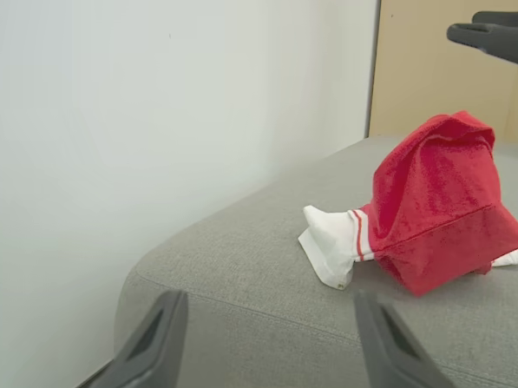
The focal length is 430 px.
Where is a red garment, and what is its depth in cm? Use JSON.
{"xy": [437, 203], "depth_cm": 36.2}
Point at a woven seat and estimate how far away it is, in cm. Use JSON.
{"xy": [505, 332], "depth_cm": 36.4}
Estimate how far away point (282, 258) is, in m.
0.480
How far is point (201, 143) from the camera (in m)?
0.875
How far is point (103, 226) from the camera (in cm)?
71.1
